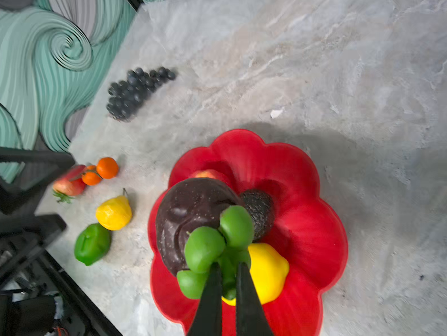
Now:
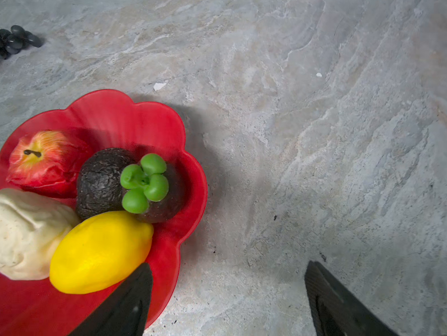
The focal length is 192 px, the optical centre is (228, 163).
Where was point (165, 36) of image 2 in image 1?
[279, 57]
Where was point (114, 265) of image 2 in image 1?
[262, 296]
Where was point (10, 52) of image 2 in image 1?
[156, 87]
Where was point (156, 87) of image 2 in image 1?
[273, 114]
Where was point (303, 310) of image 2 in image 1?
out of view
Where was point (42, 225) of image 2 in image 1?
hidden
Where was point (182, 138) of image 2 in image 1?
[316, 184]
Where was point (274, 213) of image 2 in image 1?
[420, 271]
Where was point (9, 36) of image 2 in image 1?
[156, 76]
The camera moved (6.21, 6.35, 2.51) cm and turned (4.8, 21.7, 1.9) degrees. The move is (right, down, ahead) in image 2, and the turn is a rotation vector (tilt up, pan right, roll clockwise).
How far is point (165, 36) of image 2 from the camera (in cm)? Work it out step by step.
Match in image 1: (279, 57)
Lens distortion: small, but non-square pixels can throw off triangulation
Depth by eye ≈ 34.5 cm
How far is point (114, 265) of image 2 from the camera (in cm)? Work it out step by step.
Match in image 1: (262, 296)
Lens distortion: small, but non-square pixels can throw off triangulation
Depth by eye ≈ 16.0 cm
